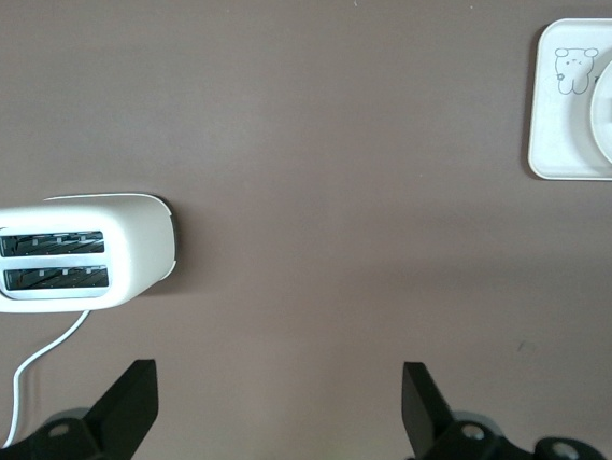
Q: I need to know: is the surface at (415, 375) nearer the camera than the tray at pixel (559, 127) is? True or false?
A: True.
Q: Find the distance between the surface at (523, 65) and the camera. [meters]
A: Estimated at 0.593 m.
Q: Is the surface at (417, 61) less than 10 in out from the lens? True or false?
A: False.
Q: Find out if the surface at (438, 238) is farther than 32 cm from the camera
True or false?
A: True.
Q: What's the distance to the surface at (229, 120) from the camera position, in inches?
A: 24.2 in from the camera.
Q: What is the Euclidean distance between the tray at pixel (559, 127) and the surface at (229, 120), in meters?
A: I get 0.481 m.
